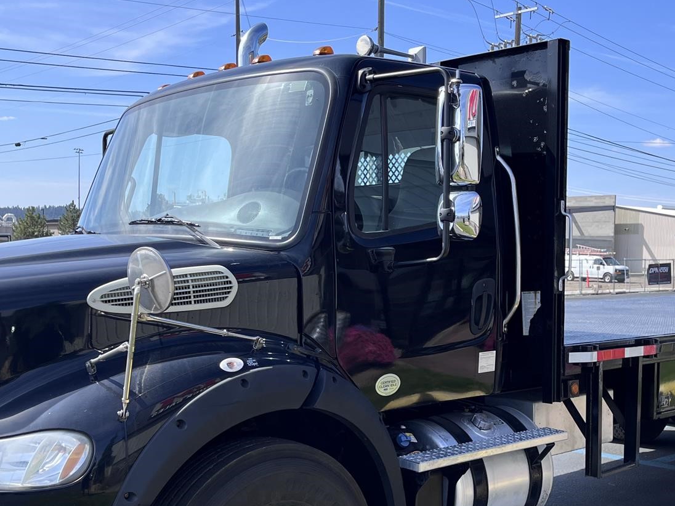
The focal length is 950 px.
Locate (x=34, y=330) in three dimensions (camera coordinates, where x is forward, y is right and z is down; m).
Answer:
(3.47, -1.09, 0.28)

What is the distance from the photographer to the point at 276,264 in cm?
396

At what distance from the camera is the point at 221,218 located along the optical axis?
4.28 metres

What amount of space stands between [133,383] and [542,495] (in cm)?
251

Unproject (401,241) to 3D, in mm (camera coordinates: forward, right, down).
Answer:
(4393, 297, -51)

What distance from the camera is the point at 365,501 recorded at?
4.00 m

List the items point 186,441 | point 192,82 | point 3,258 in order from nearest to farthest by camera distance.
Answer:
point 186,441
point 3,258
point 192,82

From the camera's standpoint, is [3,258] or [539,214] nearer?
[3,258]

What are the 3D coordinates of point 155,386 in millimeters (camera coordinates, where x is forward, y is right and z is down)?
(3389, -645, 476)

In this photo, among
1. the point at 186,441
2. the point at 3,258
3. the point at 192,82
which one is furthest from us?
the point at 192,82

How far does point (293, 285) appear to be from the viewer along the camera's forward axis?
399 centimetres

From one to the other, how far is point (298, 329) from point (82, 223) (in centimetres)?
164

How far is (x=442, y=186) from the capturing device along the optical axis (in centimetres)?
434

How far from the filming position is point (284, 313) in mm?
3960

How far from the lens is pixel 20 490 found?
10.4 ft

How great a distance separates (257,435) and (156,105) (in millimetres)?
1987

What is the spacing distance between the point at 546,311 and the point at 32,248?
266cm

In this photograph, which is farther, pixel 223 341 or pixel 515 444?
pixel 515 444

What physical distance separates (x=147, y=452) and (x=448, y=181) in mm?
1795

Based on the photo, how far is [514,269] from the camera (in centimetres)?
504

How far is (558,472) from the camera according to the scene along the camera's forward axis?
8073mm

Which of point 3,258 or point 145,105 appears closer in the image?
point 3,258

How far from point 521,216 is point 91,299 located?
102 inches
